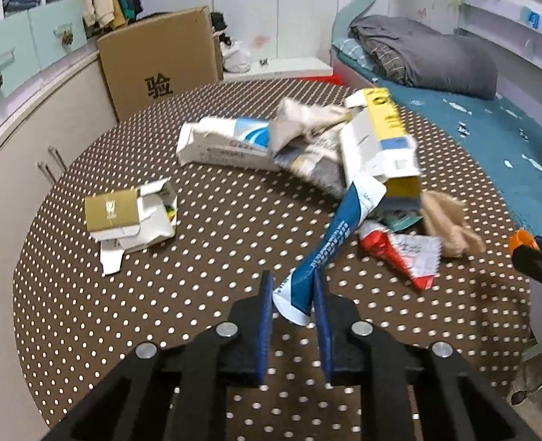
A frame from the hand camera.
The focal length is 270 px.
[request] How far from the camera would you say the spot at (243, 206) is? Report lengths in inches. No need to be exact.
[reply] around 9in
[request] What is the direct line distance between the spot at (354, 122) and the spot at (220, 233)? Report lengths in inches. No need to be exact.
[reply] around 5in
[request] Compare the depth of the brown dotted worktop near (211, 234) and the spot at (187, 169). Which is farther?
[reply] the spot at (187, 169)
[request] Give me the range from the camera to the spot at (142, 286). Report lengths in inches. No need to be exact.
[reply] around 7in
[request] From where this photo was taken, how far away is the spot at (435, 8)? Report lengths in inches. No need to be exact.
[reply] around 48in
